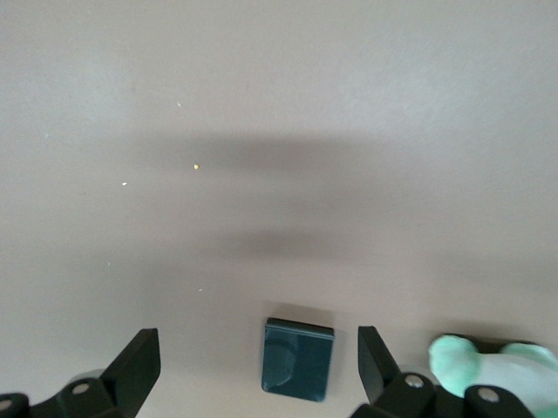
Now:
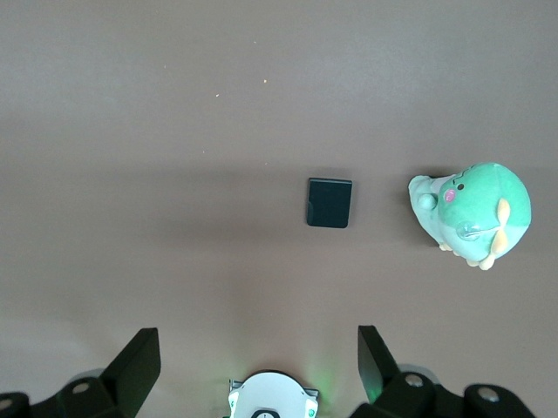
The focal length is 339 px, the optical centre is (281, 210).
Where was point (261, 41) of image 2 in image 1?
[189, 103]
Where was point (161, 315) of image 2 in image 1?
out of view
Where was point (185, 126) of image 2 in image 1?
[79, 225]
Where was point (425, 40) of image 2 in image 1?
[471, 113]
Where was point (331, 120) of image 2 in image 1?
[302, 235]
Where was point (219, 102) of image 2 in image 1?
[127, 194]
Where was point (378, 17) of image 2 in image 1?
[386, 71]
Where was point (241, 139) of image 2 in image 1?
[161, 252]
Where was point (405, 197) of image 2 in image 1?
[424, 363]
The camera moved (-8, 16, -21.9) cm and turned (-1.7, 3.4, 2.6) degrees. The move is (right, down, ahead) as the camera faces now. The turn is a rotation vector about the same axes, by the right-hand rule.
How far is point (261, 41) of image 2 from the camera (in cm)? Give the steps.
Same point in image 1: (189, 103)
Lens distortion: small
With the camera's turn undone = (189, 103) rotated by (1.7, -3.4, -2.6) degrees = (161, 95)
Disparity in x = 161 − 261 = -100 px
Pixels from centre = 161 − 281 = -120 px
Depth = (focal length × move right − pixels from centre × move ahead) ÷ disparity = (339 × (-8) − (-120) × (-21.9)) ÷ (-100) = (-2712 − 2628) ÷ (-100) = -5340 ÷ (-100) = 53.4 cm
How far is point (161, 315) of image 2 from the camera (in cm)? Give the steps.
Same point in image 1: out of view, so can't triangulate
Estimated depth ≈ 68.7 cm
